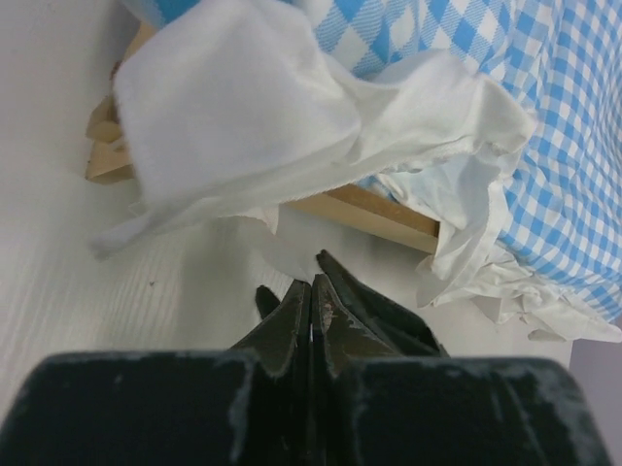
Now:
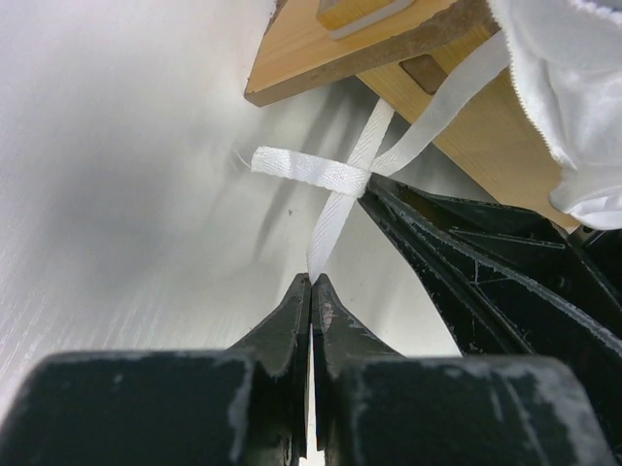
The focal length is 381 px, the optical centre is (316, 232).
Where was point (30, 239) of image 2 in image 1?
out of view
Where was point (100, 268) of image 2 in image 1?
out of view
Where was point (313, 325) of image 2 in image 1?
on the gripper
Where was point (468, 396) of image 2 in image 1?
on the gripper
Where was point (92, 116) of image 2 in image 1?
out of view
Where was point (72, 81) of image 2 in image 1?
out of view
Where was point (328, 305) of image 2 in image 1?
on the gripper
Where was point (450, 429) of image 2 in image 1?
on the gripper
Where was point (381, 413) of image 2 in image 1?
on the gripper
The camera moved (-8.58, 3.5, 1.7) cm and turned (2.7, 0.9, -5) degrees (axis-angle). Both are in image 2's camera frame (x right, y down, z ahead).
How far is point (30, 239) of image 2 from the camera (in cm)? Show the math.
In image 1: out of view, so can't triangulate
Estimated depth ≈ 12.1 cm
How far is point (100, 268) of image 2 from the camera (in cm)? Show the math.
In image 1: out of view, so can't triangulate
Estimated depth ≈ 13.5 cm
